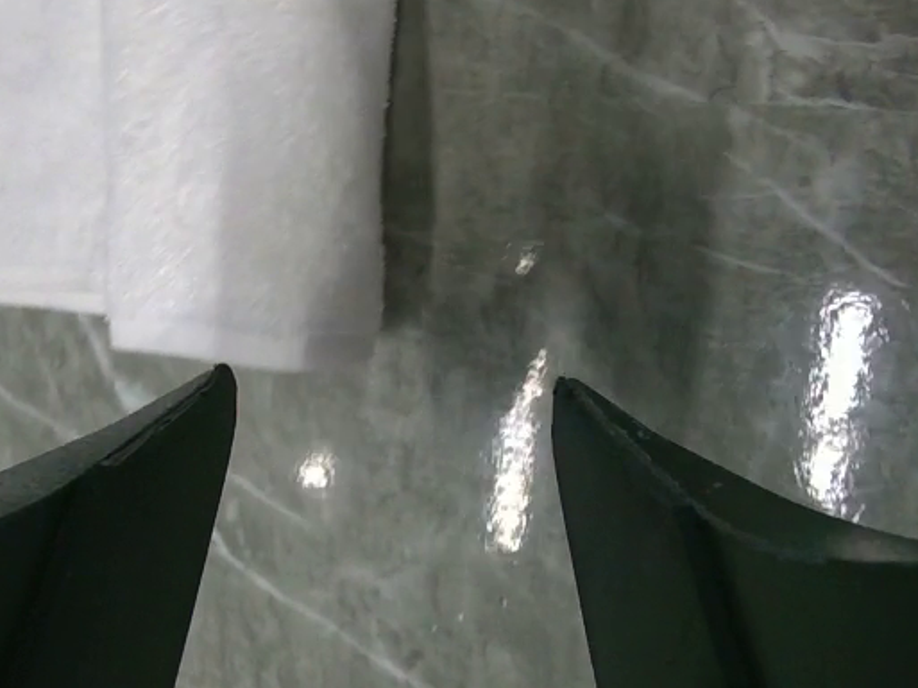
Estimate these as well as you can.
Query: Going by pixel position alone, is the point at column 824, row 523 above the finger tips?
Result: No.
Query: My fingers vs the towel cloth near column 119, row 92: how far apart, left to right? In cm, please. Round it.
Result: About 8 cm left, I think.
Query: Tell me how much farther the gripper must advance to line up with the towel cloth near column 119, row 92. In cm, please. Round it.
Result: Still 10 cm.
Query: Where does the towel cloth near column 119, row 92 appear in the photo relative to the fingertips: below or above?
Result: The towel cloth near column 119, row 92 appears above the fingertips in the photo.
